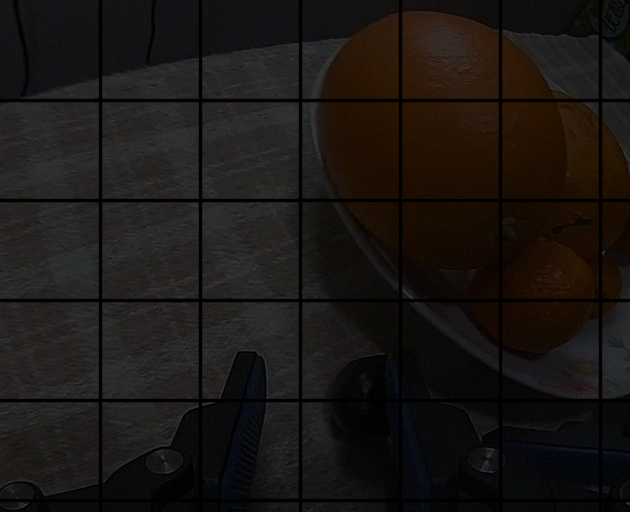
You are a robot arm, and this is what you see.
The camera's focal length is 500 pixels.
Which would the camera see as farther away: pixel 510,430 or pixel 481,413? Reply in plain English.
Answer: Pixel 481,413.
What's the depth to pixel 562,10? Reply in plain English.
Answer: Roughly 27.7 in.
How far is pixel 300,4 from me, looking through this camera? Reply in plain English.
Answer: The depth is 17.4 in.
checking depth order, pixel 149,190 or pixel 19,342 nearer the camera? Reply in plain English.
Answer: Closer: pixel 19,342
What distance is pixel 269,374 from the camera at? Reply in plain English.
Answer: Close to 5.6 in.
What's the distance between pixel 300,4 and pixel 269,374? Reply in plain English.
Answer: ~16.1 in
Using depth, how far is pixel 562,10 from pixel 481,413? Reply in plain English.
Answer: 31.8 in or so.
